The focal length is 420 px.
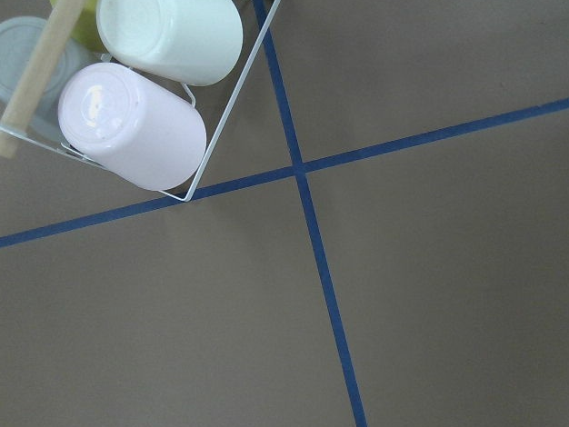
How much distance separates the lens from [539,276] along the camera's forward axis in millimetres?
394

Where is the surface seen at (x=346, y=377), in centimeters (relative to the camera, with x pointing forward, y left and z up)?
(39.8, -5.9, -15.5)

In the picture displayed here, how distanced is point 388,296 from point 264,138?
0.192 meters

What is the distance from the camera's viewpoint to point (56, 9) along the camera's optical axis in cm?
24.4

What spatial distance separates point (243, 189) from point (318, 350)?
170mm

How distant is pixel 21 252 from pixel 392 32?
423 millimetres

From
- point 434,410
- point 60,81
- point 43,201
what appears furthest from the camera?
point 43,201

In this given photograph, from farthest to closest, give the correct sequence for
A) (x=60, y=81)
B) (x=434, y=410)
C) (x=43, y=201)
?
(x=43, y=201), (x=434, y=410), (x=60, y=81)

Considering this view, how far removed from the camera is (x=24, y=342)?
41.4 cm

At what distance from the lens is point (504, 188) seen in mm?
399

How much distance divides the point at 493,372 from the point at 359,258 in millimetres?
162

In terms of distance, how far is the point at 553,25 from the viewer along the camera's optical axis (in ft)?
1.320

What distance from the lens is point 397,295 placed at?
0.399 metres

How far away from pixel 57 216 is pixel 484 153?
41.8 cm

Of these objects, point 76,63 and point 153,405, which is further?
point 153,405

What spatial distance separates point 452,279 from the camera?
1.304 feet

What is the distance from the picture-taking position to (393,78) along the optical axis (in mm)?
408

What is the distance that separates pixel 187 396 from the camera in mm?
405

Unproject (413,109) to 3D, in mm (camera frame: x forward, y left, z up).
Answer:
(406, -123, 100)

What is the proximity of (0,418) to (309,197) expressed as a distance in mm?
374

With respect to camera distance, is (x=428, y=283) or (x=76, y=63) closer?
(x=76, y=63)

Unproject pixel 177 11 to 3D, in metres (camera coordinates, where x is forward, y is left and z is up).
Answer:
(0.257, 0.065, 0.123)
